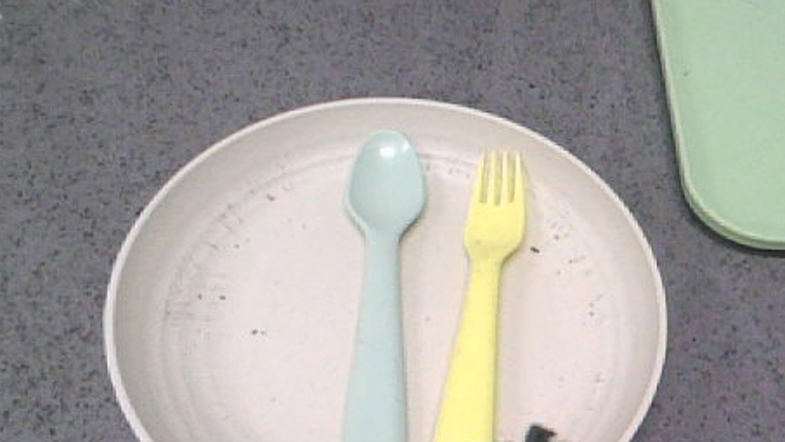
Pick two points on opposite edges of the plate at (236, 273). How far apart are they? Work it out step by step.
Real span ~ 19.8 cm
Edge pixels: (127, 417), (631, 217)
Span in the image = sqrt((631 - 127)**2 + (417 - 217)**2) = 542 px
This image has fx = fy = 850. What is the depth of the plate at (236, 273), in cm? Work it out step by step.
Depth = focal length * real span / span in the image = 850 * 19.8 / 542 = 31.1 cm
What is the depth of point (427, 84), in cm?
41.4
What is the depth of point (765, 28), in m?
0.462
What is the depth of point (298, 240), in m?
0.349
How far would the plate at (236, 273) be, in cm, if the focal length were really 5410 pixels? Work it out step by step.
Depth = focal length * real span / span in the image = 5410 * 19.8 / 542 = 197.6 cm
